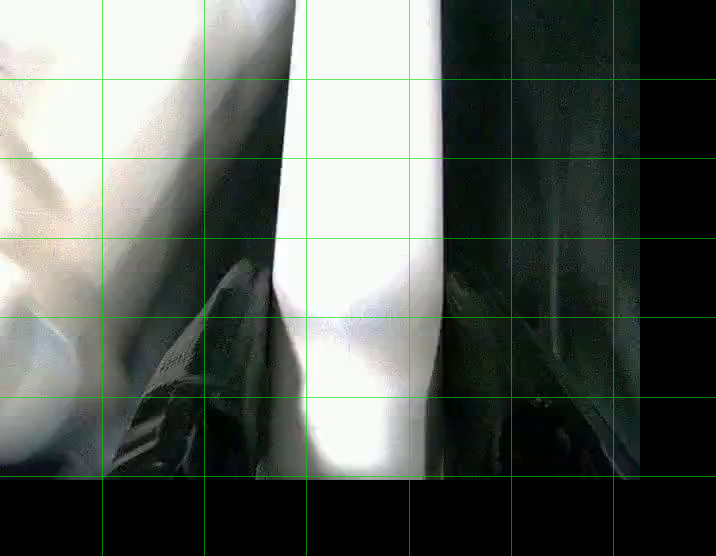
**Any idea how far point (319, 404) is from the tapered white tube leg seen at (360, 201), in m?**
0.047 metres

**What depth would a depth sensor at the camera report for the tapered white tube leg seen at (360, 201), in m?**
0.095 metres

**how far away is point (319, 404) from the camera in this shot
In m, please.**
0.083 metres

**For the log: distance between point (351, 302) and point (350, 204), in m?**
0.024 metres

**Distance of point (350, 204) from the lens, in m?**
0.095 metres

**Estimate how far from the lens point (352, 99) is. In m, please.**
0.102 metres

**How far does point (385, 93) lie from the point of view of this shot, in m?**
0.102 metres

